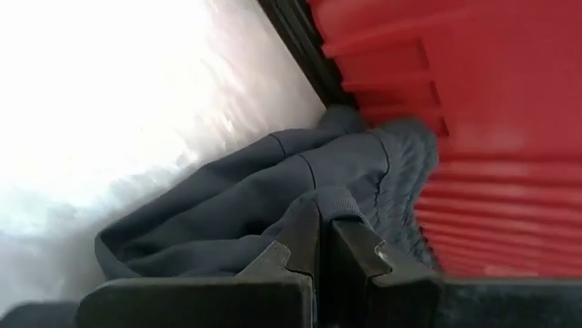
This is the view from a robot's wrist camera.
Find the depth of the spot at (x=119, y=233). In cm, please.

That's 13.1 centimeters.

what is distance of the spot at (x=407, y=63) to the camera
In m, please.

I'd say 0.169 meters.

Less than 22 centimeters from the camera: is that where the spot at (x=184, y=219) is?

yes

